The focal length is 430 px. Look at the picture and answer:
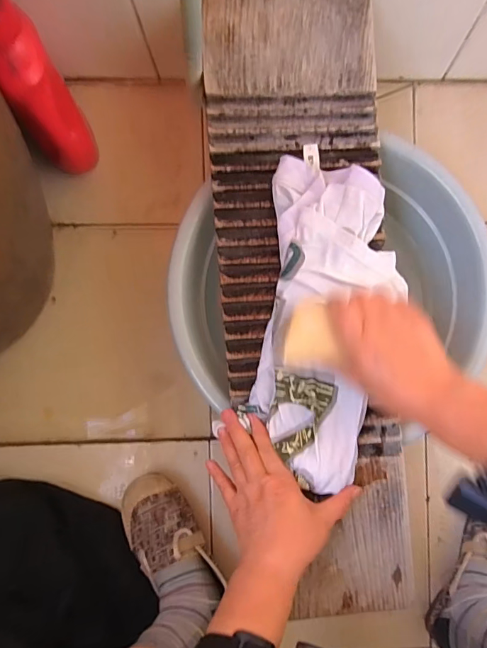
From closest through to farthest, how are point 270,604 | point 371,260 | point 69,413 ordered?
point 270,604
point 371,260
point 69,413

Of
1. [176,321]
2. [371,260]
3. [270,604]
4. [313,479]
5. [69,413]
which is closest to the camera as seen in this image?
[270,604]

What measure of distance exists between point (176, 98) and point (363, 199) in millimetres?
366

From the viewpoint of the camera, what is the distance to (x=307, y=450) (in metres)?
0.406

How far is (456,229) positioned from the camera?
0.515 m

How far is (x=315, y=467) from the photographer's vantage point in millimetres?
400

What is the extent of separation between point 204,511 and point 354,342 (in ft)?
1.158

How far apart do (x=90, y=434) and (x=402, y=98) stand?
2.156 feet

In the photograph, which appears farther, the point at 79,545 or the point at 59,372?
the point at 59,372

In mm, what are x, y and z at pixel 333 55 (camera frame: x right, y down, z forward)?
(101, -285, 503)

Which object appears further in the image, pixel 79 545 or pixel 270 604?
pixel 79 545

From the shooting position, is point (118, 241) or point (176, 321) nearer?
point (176, 321)

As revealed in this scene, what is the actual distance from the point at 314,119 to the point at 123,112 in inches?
12.17

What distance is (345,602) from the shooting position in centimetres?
42.2

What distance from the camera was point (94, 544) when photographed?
55.0 cm

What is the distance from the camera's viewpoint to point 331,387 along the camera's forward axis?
43.1cm

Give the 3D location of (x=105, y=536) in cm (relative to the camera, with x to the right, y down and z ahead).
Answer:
(-18.0, 28.2, 55.5)

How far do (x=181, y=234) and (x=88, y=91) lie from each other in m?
0.316

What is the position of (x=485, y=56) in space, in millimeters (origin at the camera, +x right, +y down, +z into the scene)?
(343, -371, 630)

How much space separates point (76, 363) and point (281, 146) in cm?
39.6

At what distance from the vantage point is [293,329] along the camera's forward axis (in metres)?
0.385

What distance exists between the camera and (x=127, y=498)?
0.542 m

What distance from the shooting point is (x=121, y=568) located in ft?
1.785
